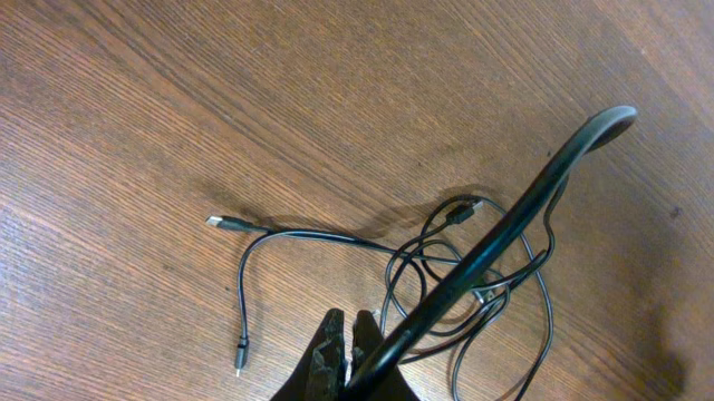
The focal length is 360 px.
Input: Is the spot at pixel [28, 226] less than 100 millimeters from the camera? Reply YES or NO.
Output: NO.
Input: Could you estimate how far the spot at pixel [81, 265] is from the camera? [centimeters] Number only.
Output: 21.2
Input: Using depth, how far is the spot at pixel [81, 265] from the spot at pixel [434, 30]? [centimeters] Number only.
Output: 28.2
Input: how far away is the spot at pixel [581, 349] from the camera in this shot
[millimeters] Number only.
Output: 331
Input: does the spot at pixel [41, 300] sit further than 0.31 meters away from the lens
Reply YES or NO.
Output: NO.
